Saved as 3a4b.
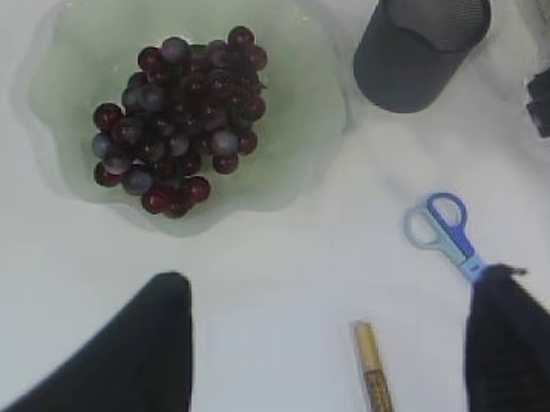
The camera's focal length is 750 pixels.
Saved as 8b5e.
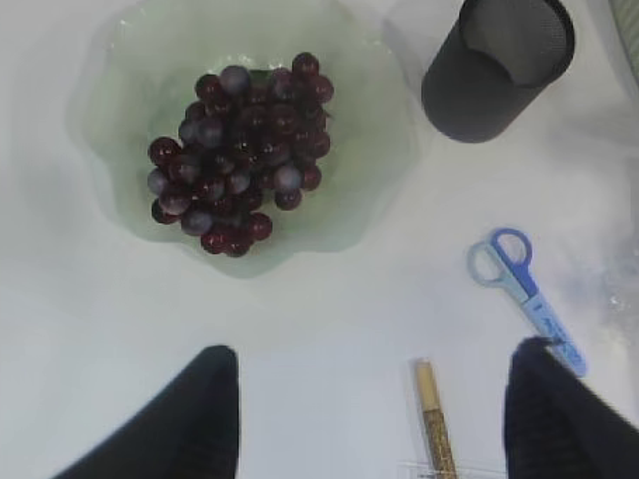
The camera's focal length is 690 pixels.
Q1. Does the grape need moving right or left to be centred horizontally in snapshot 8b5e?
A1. right

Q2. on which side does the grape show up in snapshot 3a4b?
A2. left

